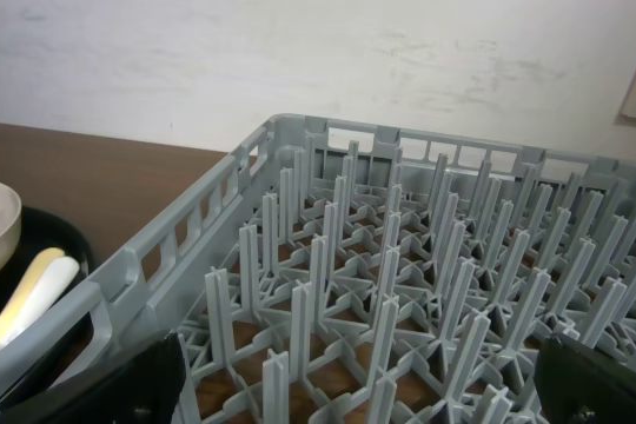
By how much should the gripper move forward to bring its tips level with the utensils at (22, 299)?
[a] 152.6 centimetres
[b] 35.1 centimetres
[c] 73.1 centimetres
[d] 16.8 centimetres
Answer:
d
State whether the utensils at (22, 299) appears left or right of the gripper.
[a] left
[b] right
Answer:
a
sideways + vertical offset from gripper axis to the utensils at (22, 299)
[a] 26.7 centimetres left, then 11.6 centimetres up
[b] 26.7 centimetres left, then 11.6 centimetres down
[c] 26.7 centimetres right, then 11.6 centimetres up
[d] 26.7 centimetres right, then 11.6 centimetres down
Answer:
b
